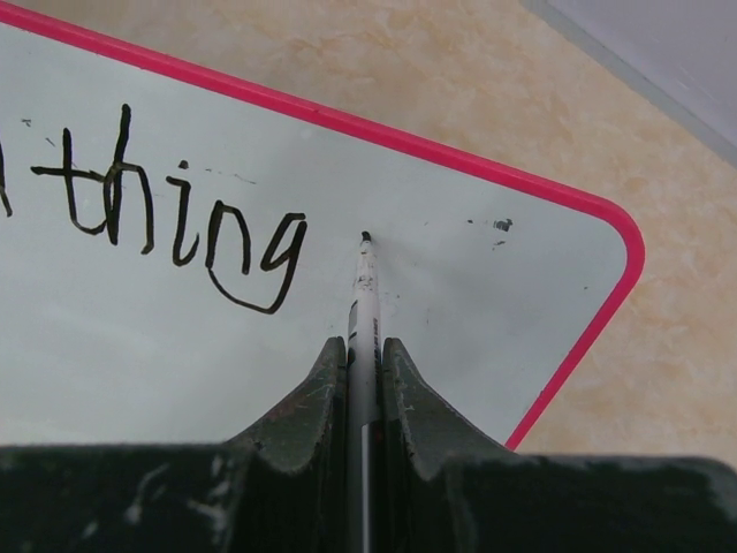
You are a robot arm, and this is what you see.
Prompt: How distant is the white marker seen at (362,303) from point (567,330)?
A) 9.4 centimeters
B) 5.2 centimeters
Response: A

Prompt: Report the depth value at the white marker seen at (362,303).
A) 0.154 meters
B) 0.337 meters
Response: A

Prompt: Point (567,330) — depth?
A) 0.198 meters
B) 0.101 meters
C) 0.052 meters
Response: A

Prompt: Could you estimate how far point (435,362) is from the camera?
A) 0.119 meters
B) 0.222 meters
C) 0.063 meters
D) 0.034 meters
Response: B

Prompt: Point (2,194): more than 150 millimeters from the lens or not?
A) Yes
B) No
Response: A

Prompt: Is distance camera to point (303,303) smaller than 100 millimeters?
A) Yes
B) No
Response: B

